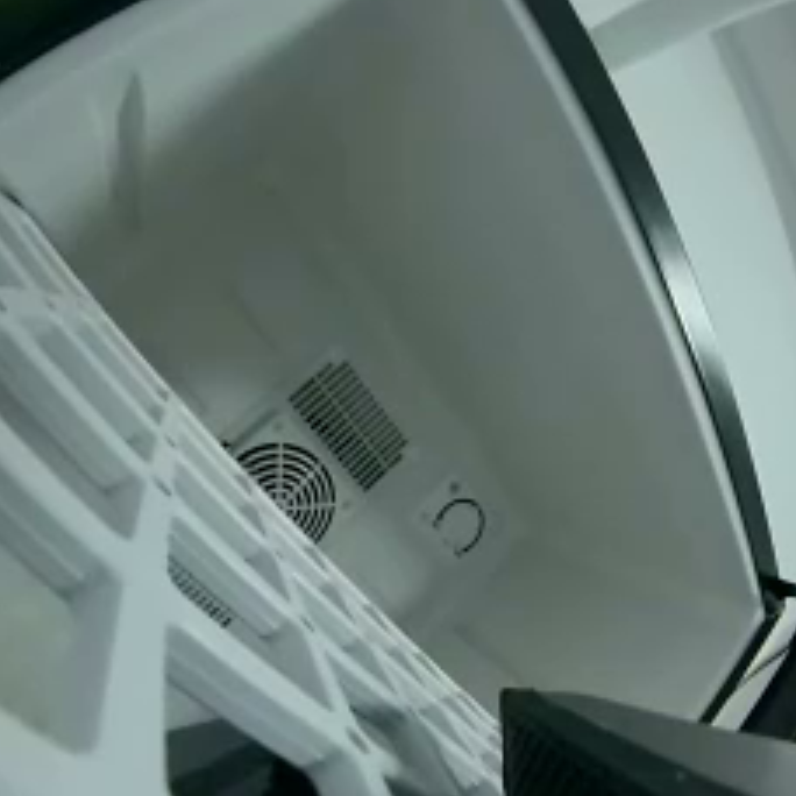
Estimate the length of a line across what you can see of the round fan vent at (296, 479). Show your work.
True size ~ 6.7 cm
Endpoints: (260, 443), (332, 515)
Size in the image = sqrt((332 - 260)**2 + (515 - 443)**2) = 102 px
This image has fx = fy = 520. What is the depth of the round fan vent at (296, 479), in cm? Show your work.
Depth = focal length * true size / size in the image = 520 * 6.7 / 102 = 34.2 cm
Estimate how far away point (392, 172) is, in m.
0.23
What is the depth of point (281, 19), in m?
0.12
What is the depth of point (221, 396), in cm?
31.0
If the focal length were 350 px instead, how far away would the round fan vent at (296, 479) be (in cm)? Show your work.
Depth = focal length * true size / size in the image = 350 * 6.7 / 102 = 23.0 cm
